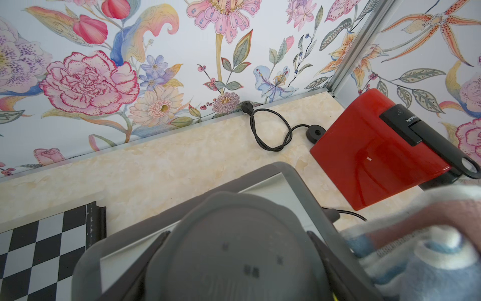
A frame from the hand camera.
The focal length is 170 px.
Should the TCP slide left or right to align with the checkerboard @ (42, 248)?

left

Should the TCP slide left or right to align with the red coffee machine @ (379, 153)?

right

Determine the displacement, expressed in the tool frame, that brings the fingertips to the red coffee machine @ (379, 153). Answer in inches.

right: 11.1 in, down: 2.9 in and forward: 9.0 in

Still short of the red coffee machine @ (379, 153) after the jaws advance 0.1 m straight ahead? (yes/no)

yes

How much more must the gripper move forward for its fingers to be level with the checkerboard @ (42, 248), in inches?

4.6 in

